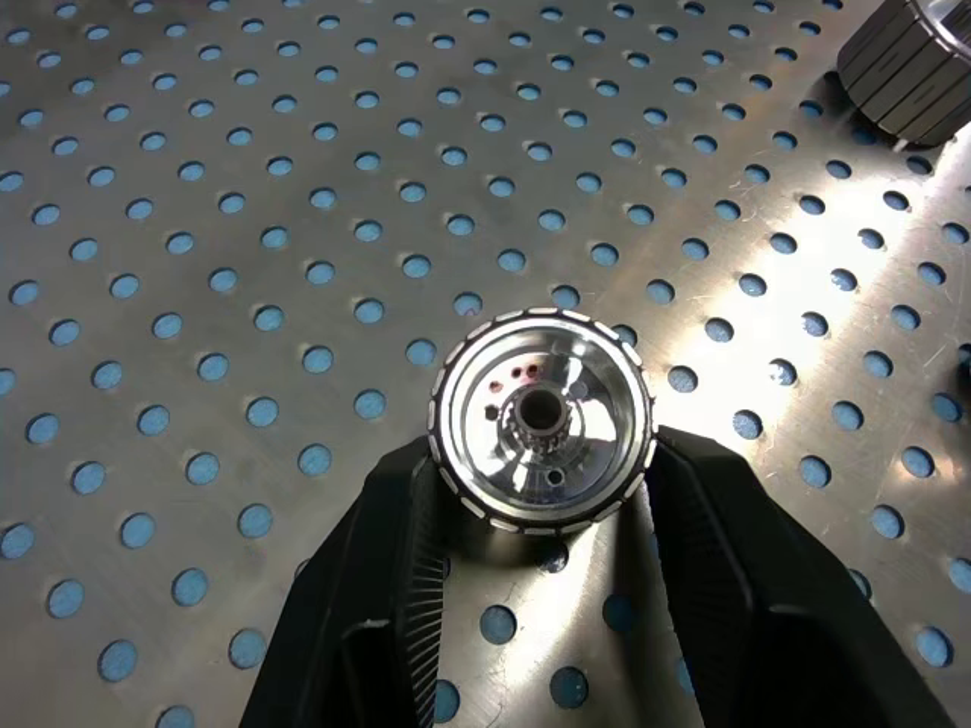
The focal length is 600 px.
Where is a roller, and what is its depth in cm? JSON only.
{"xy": [540, 419], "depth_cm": 10.2}
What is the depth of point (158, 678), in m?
0.099
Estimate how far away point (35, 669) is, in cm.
9.8
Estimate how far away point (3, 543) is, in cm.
10.7
